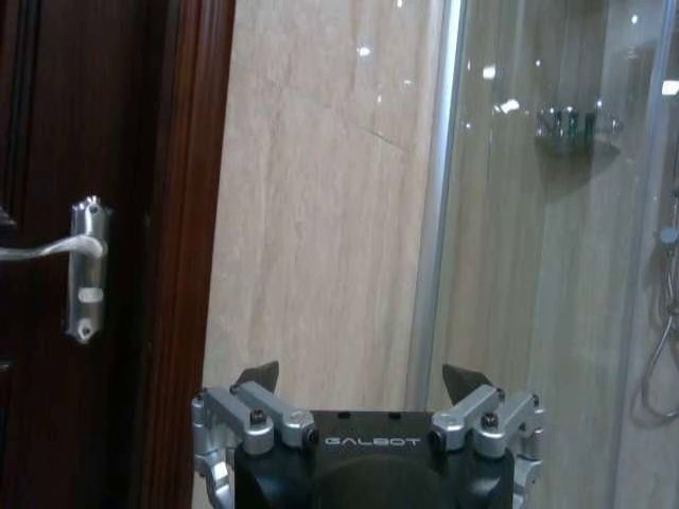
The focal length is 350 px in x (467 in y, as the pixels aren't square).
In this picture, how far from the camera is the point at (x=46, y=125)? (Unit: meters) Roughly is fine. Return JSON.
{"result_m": 0.42}

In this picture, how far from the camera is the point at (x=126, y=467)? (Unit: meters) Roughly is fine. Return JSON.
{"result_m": 0.45}

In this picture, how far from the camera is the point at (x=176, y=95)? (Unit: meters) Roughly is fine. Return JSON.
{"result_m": 0.43}

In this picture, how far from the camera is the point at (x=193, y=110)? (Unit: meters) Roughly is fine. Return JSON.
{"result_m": 0.44}

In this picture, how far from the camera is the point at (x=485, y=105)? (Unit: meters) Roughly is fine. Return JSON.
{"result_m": 0.79}

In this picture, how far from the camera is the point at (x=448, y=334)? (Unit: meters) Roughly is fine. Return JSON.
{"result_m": 0.76}

